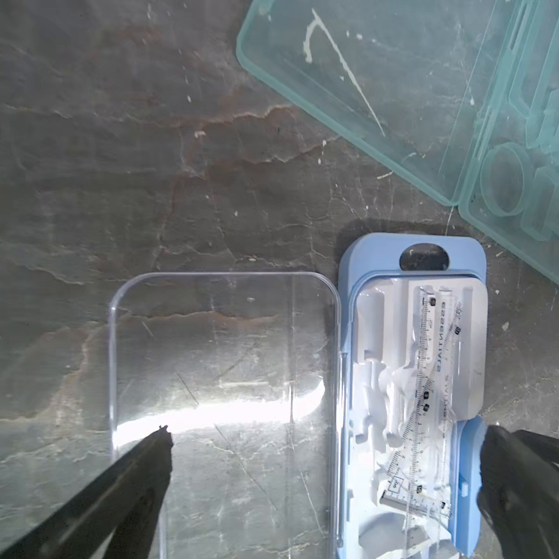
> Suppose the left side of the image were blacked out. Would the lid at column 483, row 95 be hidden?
no
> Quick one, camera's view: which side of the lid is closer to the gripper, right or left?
left
